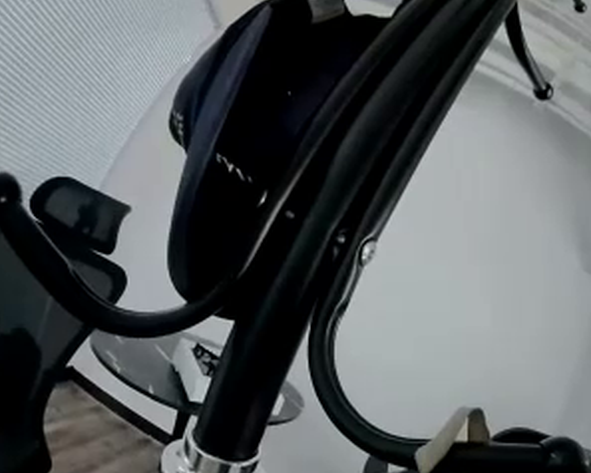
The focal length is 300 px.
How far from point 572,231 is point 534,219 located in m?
0.266

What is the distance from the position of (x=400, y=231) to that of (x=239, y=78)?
151.4 cm

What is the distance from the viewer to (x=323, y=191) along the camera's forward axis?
0.141 m

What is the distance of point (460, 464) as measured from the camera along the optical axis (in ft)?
0.262

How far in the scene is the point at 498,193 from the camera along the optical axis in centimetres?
146.1

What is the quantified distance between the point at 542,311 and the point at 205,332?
1834mm

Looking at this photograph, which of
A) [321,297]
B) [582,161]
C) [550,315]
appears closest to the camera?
[321,297]

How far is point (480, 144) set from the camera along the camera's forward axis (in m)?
1.587

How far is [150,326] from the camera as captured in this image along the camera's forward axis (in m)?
0.125

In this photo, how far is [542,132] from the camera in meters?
1.504

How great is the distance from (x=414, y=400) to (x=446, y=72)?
1.464 meters

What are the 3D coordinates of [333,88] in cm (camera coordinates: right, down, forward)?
(1.5, -7.5, 15.4)

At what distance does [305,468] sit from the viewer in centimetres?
128.2

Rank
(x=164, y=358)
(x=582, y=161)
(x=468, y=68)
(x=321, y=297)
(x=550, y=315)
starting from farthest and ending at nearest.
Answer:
(x=582, y=161) → (x=550, y=315) → (x=164, y=358) → (x=468, y=68) → (x=321, y=297)

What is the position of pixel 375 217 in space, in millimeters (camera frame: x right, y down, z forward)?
(34, -9, 132)

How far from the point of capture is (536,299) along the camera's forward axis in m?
1.217

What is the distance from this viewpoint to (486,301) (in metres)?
1.287

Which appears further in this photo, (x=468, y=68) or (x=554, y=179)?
(x=554, y=179)

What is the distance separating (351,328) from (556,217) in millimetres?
1357

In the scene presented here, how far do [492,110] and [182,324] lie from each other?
213.4cm

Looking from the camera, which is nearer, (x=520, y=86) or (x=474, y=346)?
(x=474, y=346)

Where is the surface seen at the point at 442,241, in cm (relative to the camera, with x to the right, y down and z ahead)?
(74.3, -0.2, 144.9)
